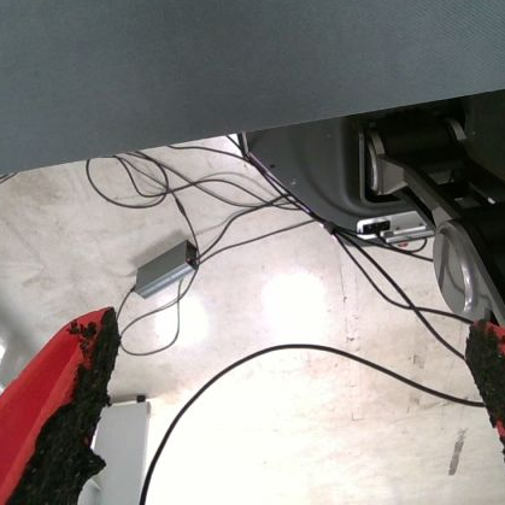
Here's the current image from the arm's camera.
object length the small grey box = 0.24 m
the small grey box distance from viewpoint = 1.51 m
